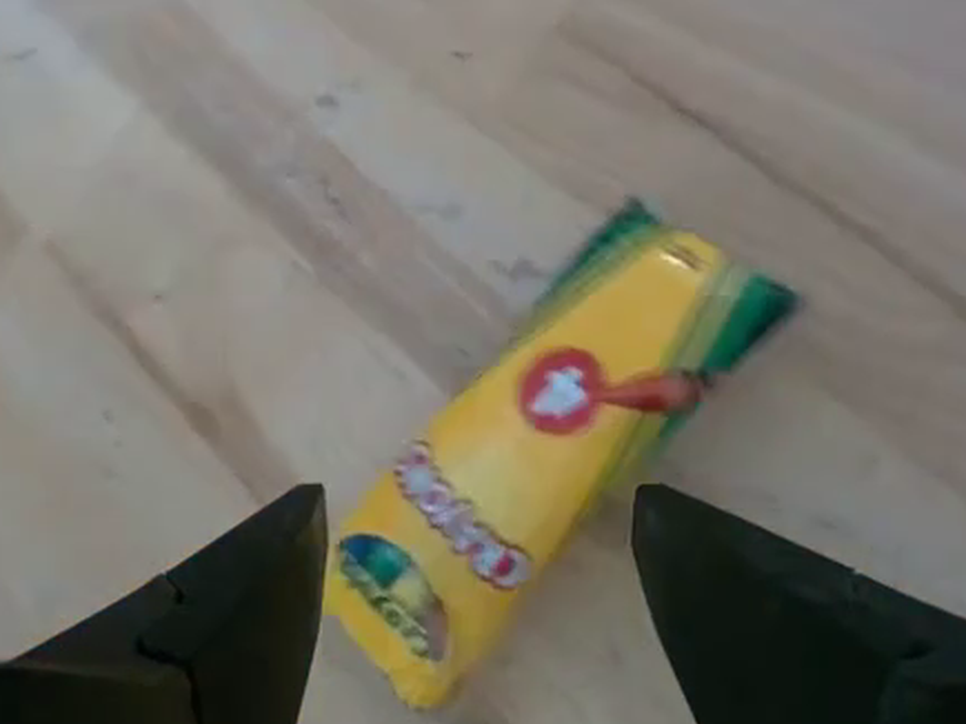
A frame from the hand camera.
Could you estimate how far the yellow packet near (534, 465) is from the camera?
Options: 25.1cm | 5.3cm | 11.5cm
11.5cm
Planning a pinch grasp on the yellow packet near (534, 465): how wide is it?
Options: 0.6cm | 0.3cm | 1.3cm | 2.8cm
2.8cm
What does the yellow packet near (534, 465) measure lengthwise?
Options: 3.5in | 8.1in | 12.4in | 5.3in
3.5in
